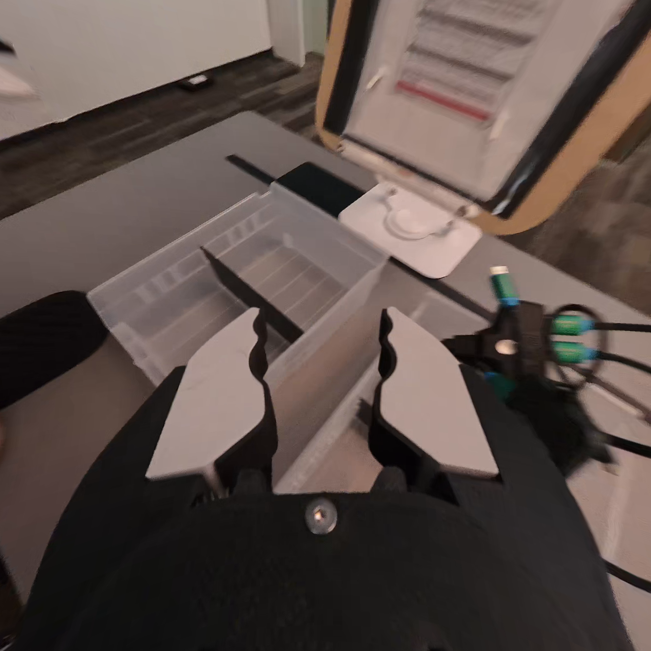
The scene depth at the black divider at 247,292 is 14.4 inches.
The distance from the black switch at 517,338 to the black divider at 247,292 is 12.4 inches.
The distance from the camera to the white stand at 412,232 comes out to 19.2 inches.
